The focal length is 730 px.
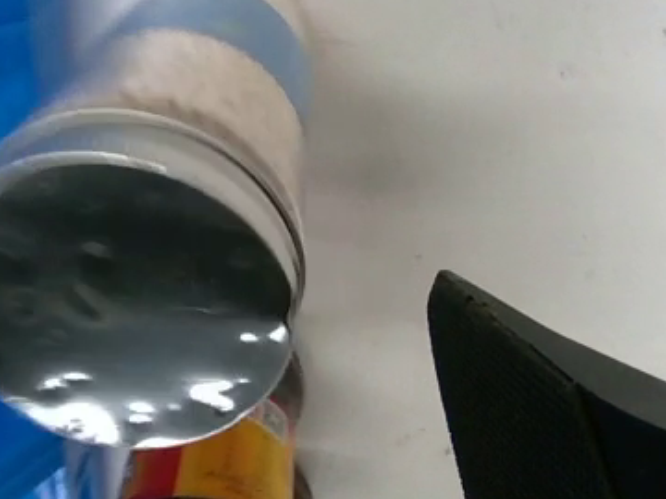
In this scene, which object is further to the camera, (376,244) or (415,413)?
(415,413)

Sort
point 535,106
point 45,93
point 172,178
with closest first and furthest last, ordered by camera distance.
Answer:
point 172,178, point 45,93, point 535,106

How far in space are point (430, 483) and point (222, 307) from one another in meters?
0.267

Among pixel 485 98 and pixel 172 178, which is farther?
pixel 485 98

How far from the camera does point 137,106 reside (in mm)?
112

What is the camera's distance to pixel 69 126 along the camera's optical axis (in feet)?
0.343

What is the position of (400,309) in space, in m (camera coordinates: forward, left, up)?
(0.296, -0.026, -0.024)

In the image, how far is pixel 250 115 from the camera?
0.419ft

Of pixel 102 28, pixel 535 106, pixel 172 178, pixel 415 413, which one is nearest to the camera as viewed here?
pixel 172 178

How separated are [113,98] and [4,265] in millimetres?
32

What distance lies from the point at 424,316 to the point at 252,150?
193 millimetres

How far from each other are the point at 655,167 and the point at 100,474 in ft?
0.853

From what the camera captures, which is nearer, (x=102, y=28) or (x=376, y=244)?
(x=102, y=28)

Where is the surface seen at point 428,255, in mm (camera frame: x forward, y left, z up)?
(283, -35, -2)

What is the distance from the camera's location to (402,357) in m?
0.310

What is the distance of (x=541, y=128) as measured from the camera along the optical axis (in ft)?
0.845

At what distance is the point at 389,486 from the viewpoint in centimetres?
35.1

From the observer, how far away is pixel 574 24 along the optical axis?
0.239 meters

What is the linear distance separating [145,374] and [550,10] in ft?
0.600

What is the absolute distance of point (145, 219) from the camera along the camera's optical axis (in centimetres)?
10.2

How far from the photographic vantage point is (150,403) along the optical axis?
119mm

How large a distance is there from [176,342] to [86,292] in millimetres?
16

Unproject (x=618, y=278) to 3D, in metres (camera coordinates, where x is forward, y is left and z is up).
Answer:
(0.292, -0.108, -0.010)
